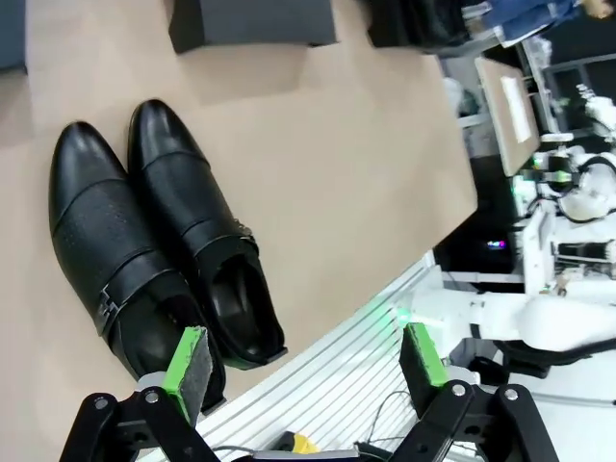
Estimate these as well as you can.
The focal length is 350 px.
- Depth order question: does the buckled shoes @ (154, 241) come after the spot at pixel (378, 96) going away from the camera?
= No
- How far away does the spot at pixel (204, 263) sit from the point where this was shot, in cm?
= 26.4
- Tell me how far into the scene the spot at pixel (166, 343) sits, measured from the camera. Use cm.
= 24.8
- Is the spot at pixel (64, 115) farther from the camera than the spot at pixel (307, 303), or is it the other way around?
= spot at pixel (307, 303)
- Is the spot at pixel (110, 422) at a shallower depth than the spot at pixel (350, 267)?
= Yes
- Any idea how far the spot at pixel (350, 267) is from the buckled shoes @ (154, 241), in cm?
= 31.5
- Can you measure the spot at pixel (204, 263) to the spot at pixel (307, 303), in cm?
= 21.0
